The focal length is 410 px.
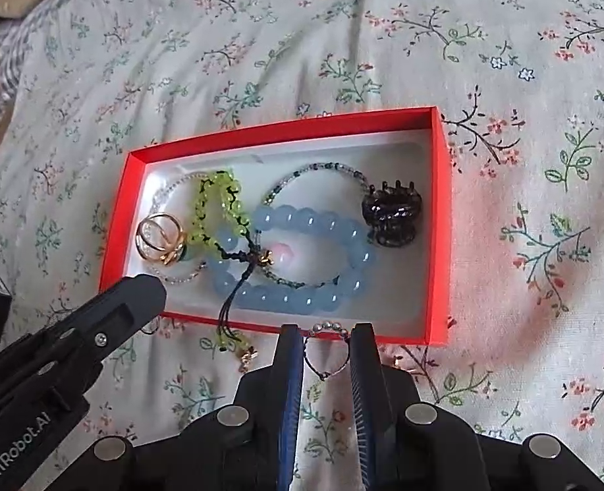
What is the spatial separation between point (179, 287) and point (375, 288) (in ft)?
0.36

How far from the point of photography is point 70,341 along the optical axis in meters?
0.12

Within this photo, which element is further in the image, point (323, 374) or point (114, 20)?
point (114, 20)

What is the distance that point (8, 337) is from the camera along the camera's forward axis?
12.81 inches

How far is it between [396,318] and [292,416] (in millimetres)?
77

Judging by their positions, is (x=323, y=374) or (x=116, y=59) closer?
(x=323, y=374)

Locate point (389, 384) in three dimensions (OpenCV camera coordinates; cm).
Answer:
(2.0, 3.3, 9.0)

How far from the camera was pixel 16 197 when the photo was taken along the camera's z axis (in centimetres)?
37.8

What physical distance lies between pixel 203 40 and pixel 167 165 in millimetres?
179

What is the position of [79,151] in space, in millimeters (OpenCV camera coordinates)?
(-216, -89, 341)

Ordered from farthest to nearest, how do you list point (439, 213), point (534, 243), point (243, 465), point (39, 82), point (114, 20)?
point (39, 82) → point (114, 20) → point (534, 243) → point (439, 213) → point (243, 465)

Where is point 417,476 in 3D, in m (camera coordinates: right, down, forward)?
(0.021, 0.043, 0.064)

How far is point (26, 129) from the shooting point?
17.19 inches

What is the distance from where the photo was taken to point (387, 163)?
0.17m

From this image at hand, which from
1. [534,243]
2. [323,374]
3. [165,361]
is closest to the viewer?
[534,243]

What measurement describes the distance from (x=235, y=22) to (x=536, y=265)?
322mm

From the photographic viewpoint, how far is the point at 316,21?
0.28 meters

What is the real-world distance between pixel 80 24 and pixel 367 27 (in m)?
0.43

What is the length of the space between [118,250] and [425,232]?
172 mm

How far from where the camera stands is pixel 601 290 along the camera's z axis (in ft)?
0.49

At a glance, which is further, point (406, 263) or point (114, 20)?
point (114, 20)

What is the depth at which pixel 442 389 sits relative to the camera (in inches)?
6.65

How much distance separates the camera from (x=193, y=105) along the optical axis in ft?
0.96
